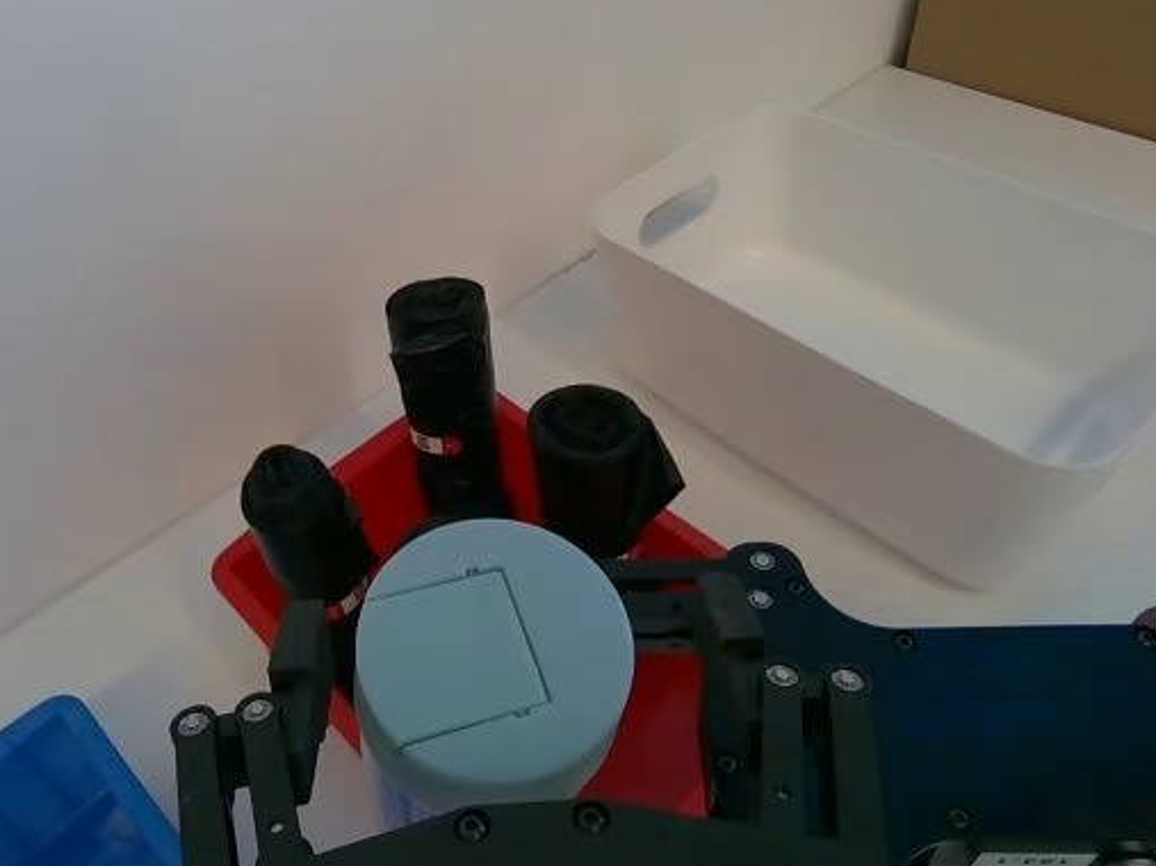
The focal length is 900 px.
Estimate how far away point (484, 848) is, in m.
0.12
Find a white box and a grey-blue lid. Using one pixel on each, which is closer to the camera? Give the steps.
White box: pixel (940, 345), depth ≈ 57.4 cm
Grey-blue lid: pixel (495, 643), depth ≈ 16.9 cm
Depths: 16.9 < 57.4
Answer: grey-blue lid
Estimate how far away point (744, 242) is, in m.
0.66
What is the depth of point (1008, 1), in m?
0.75
